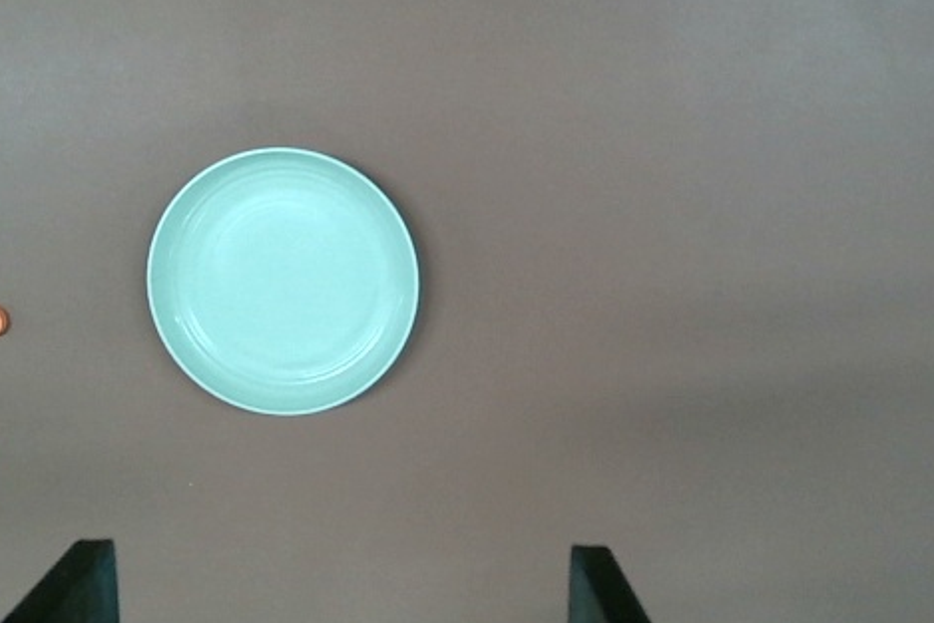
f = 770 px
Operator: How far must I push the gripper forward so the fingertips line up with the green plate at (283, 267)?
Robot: About 42.2 cm along the axis.
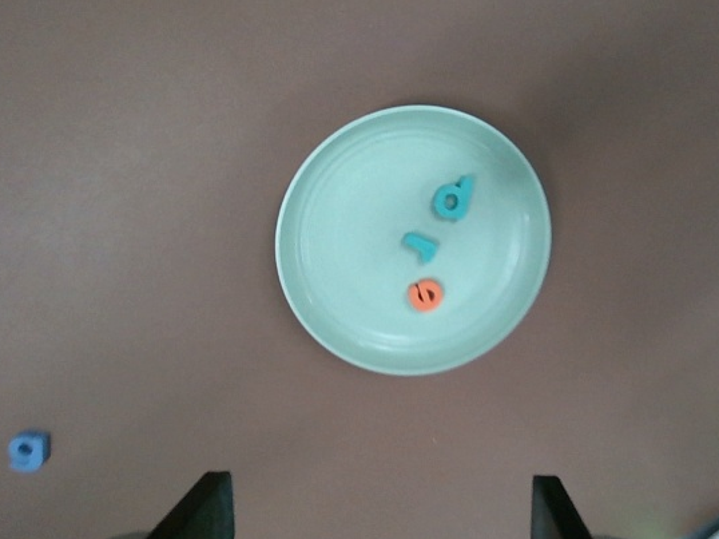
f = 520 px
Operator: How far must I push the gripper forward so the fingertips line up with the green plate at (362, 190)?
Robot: About 21.9 cm along the axis.
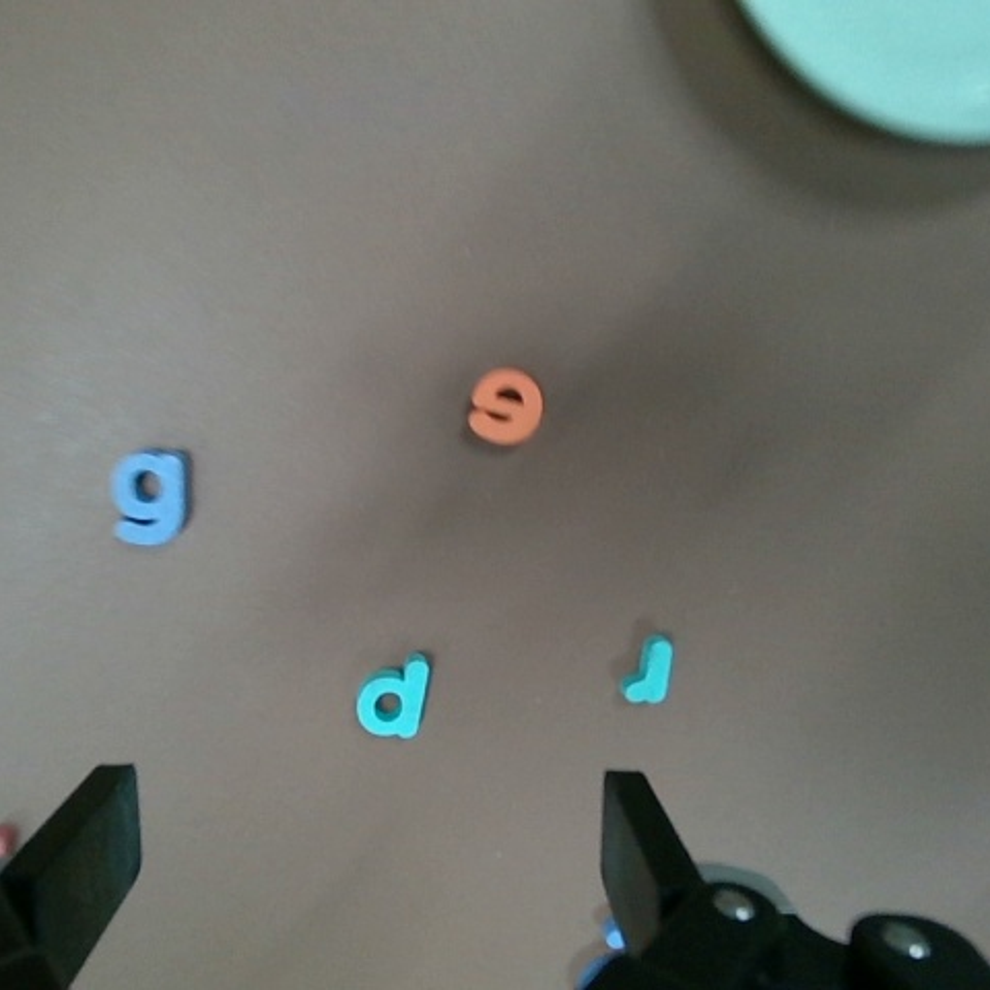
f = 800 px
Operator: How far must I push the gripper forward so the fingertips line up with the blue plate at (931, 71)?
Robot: About 12.9 cm along the axis.
